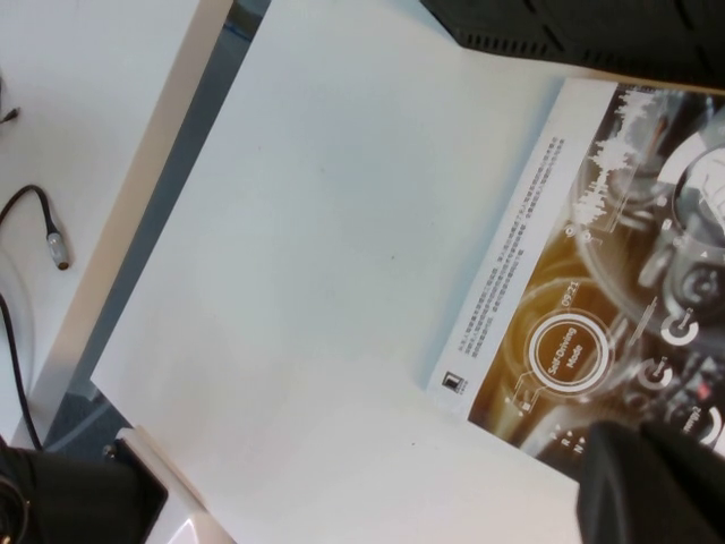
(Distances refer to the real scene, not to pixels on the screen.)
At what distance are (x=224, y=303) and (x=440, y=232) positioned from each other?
180mm

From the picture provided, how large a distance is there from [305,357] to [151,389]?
6.05 inches

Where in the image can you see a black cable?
(47, 209)

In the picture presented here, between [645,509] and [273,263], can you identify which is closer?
[645,509]

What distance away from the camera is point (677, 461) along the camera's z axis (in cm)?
9.8

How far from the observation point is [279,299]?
46.7cm

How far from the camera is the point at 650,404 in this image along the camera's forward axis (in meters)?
0.303

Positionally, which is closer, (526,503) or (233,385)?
(526,503)

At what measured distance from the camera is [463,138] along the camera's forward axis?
0.411m

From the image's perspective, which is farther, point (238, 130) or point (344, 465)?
point (238, 130)

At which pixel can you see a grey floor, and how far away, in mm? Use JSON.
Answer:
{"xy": [173, 160], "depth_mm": 683}

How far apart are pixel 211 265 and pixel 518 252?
250 millimetres

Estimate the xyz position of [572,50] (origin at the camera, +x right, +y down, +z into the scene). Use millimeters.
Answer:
(111, -124, 363)

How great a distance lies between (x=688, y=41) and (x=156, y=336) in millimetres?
410

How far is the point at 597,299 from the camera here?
0.330m

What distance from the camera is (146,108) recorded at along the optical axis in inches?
25.47

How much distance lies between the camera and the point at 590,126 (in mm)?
359

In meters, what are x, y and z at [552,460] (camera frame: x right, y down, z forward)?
(0.090, 0.082, 0.325)

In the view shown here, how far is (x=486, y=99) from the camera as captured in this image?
1.342 feet
